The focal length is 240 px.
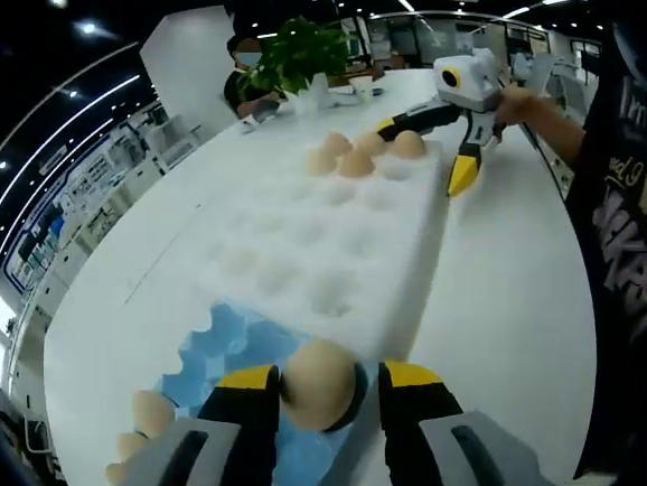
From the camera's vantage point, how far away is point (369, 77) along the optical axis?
2.049 ft

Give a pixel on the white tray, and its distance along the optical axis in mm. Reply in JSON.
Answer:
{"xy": [313, 251], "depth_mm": 192}

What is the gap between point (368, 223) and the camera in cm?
20.0

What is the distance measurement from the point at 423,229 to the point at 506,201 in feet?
0.459

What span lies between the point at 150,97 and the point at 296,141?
18.483ft

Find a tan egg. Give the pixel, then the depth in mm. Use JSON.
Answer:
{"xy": [317, 383], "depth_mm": 93}

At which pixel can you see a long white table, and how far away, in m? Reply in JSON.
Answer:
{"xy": [504, 308], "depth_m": 0.139}

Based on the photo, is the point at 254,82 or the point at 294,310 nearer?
the point at 294,310

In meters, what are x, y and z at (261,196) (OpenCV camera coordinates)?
(-0.079, -0.060, 0.291)

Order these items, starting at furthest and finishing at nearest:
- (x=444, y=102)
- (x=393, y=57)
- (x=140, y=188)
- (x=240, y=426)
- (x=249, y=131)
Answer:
(x=393, y=57)
(x=140, y=188)
(x=249, y=131)
(x=444, y=102)
(x=240, y=426)

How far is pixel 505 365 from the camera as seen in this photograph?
11.0cm

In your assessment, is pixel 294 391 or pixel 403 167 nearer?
pixel 294 391

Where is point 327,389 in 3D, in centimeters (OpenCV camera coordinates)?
(0.2, 6.5, 9.1)

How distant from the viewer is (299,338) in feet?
0.454

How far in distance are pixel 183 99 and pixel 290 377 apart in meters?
3.761

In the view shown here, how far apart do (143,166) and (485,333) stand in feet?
9.215

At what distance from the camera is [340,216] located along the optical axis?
21.6 cm

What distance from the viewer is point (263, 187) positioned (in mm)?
308

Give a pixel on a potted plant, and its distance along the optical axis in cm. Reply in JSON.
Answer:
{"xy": [297, 55], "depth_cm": 50.5}

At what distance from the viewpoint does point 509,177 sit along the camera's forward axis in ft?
0.783

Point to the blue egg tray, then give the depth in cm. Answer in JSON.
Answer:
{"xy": [223, 340], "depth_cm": 16.8}

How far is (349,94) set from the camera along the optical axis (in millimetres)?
650
